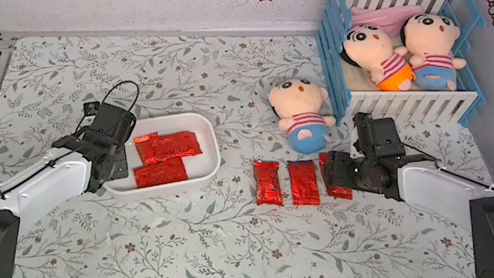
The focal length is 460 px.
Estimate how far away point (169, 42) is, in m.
1.231
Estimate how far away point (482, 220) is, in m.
0.484
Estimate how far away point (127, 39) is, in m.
1.241
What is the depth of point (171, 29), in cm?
127.6
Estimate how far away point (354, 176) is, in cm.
83.7
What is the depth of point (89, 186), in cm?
65.8
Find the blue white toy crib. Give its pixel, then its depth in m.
(395, 48), 1.054 m
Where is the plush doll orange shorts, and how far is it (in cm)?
(371, 49), 103.0 cm
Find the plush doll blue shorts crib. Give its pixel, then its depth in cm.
(430, 39), 102.0 cm
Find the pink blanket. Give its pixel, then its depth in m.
(391, 20), 1.117 m
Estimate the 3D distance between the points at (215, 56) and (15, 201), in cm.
76.0
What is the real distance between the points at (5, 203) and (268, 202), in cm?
57.5
